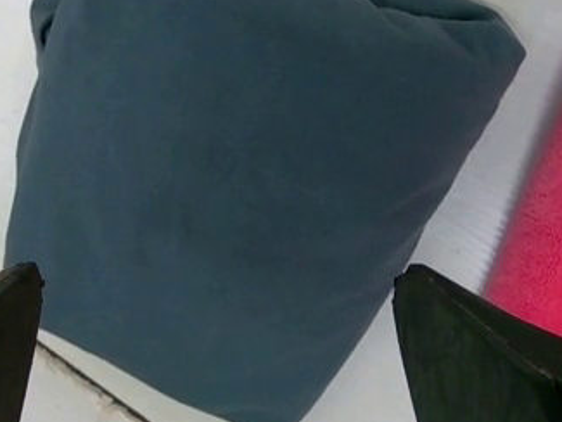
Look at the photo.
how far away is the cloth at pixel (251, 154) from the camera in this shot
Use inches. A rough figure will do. 9 inches.
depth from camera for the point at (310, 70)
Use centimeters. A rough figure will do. 22 centimeters.
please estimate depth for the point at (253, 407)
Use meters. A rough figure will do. 0.31 meters.
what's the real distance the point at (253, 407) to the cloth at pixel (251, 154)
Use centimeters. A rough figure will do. 13 centimeters.
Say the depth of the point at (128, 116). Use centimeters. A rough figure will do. 24 centimeters.
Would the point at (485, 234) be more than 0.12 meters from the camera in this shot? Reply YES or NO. YES.
